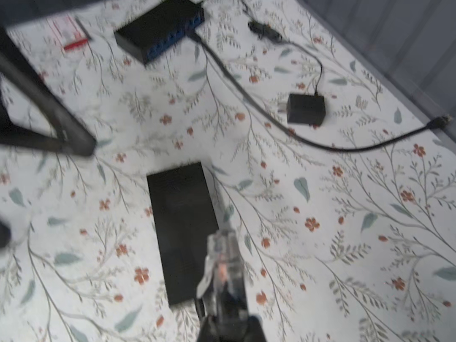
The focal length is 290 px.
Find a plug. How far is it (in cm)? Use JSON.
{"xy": [305, 106], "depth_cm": 39.1}
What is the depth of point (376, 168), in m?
0.380
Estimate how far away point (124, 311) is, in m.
0.289
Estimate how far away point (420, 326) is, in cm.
29.3
